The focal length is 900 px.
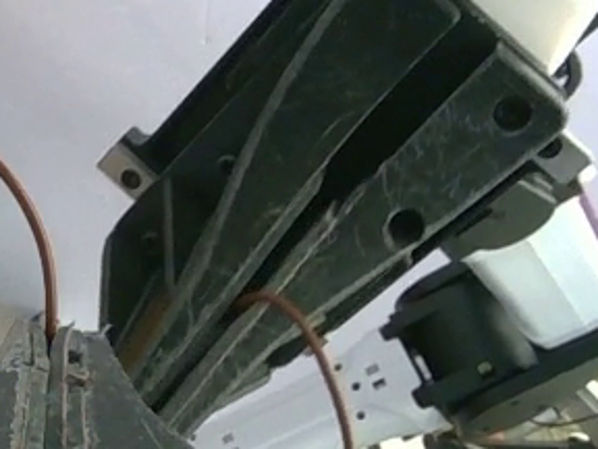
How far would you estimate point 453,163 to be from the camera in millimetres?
209

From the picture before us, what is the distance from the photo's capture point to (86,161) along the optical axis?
2.793ft

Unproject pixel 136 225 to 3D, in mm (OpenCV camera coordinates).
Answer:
(-43, 0, 232)

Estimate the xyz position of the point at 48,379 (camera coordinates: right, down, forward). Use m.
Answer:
(-0.031, 0.019, 0.108)

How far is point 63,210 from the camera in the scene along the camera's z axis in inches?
34.45

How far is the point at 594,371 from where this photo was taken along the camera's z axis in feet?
1.856

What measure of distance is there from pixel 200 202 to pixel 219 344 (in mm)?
43

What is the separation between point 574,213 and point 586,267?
4.4 cm

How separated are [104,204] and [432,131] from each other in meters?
0.704

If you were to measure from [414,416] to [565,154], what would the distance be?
380 mm

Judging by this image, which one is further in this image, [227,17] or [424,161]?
[227,17]

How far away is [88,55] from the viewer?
0.803 m

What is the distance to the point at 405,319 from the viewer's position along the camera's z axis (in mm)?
594

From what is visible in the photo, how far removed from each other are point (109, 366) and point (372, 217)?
10.2cm

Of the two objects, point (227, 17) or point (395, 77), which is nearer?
point (395, 77)

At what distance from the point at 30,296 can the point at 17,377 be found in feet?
2.727

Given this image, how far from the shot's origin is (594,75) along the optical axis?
0.850 metres

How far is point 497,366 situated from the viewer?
0.571 metres

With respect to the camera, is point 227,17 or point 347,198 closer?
point 347,198

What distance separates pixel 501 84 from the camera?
0.206 meters

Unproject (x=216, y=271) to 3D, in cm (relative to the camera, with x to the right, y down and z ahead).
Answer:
(-1.8, 1.0, 19.2)
